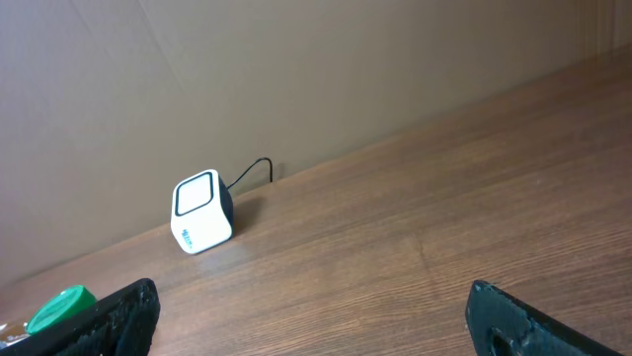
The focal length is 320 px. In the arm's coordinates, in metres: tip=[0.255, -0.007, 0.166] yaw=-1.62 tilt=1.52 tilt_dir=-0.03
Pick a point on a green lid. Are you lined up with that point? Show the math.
Green lid: at (75, 298)
Spot straight below the gripper: below the image
Gap right in the image ≈ -0.347 m
Gap up in the image ≈ 0.195 m
Image right, in the arm's axes = (cos(yaw), sin(yaw)) = (cos(-1.62), sin(-1.62)) = (-0.049, -0.999)
Image up, in the arm's axes = (-sin(yaw), cos(yaw)) = (0.999, -0.049)
Move = gap right × image right + gap up × image up = -0.347 × (-0.049, -0.999) + 0.195 × (0.999, -0.049) = (0.212, 0.337) m
Target = tip + move = (0.255, -0.007) + (0.212, 0.337) = (0.467, 0.330) m
Length of the move = √(0.212² + 0.337²) = 0.398 m
Lined up (within 0.02 m)? 0.398 ≥ 0.02, so no
